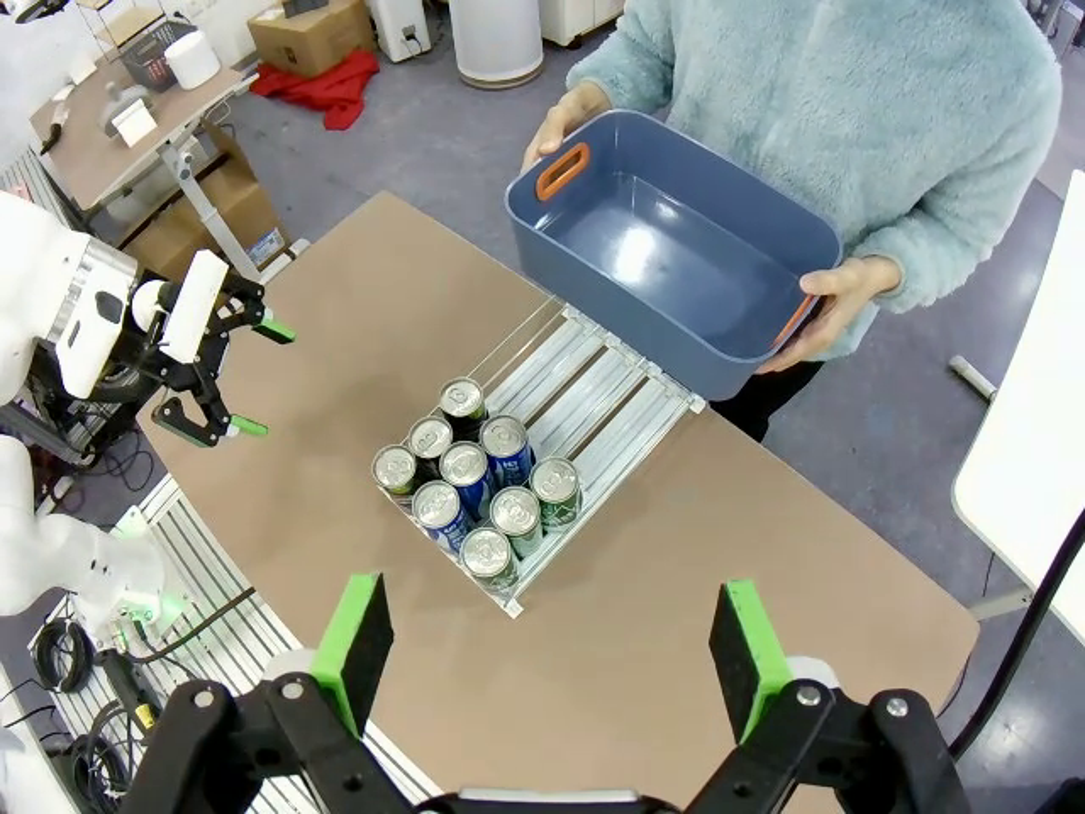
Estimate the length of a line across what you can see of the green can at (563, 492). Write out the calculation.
True span: about 4.4 cm
Edge pixels: (540, 499), (580, 487)
Span in the image = sqrt((580 - 540)^2 + (499 - 487)^2) = 42 px
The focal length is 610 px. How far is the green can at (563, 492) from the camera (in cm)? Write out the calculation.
Distance from the camera = focal length * true span / span in the image = 610 * 4.4 / 42 = 63.9 cm
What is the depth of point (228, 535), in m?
0.776
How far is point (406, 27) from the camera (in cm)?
240.8
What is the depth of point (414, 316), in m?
0.904
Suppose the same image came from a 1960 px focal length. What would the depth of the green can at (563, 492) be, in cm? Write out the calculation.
Distance from the camera = focal length * true span / span in the image = 1960 * 4.4 / 42 = 205.3 cm
